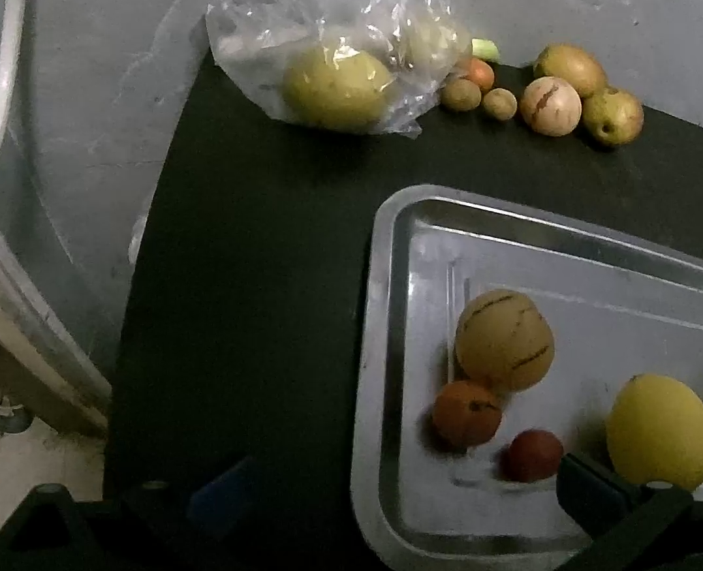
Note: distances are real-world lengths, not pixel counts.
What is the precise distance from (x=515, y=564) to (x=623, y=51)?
1.478ft

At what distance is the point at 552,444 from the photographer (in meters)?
0.19

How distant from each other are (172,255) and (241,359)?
0.07 m

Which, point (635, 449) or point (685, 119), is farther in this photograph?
point (685, 119)

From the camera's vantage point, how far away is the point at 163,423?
7.45 inches

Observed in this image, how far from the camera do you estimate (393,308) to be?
230 millimetres

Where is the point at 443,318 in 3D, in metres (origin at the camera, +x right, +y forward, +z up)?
(0.046, 0.237, -0.016)

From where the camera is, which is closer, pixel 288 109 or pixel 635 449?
pixel 635 449

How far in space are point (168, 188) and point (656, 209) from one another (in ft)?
1.15

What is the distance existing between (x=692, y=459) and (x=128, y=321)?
0.26 meters

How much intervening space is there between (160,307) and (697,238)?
1.265 feet

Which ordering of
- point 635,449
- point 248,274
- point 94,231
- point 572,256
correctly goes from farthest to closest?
point 94,231, point 572,256, point 248,274, point 635,449

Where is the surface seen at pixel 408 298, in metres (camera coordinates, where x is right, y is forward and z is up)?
(0.028, 0.240, -0.006)

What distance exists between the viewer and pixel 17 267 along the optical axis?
1.523ft

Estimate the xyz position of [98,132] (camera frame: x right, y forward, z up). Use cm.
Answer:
(-26.5, 43.7, 16.3)

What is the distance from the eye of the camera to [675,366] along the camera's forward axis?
24.4 cm

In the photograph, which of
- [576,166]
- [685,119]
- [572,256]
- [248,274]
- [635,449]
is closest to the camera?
[635,449]

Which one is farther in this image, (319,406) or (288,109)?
(288,109)

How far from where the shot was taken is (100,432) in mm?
829

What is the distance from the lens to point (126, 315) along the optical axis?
21.5 cm

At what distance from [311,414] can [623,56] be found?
43.5 cm

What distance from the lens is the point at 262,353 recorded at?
21.5 cm

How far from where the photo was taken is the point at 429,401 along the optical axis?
211 mm
